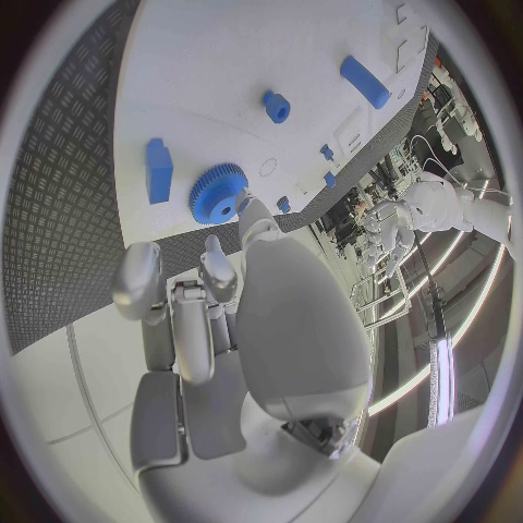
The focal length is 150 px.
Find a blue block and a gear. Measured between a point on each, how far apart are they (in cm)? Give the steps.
Blue block: at (159, 170), depth ≈ 5.8 cm
Gear: at (218, 195), depth ≈ 11.9 cm
Offset across the image ≈ 1.8 cm
Depth offset = 11.9 - 5.8 = 6.1 cm
Straight-line distance = √(offset across the image² + depth offset²) = √(1.8² + 6.1²) = 6.4 cm
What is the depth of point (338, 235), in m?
1.985
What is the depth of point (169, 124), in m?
0.062
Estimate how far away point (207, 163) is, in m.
0.105
